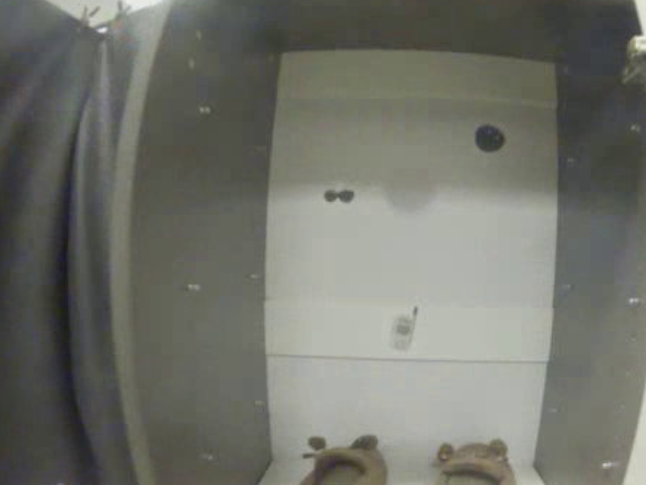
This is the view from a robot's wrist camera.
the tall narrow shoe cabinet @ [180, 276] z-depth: 34.5 centimeters.
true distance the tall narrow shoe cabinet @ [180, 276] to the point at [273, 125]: 30.5 centimeters.
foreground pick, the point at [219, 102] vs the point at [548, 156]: The point at [219, 102].
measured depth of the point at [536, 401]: 49.8 centimeters.
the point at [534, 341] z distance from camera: 50.6 centimeters.
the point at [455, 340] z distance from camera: 52.5 centimeters.
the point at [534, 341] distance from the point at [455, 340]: 9.7 centimeters.
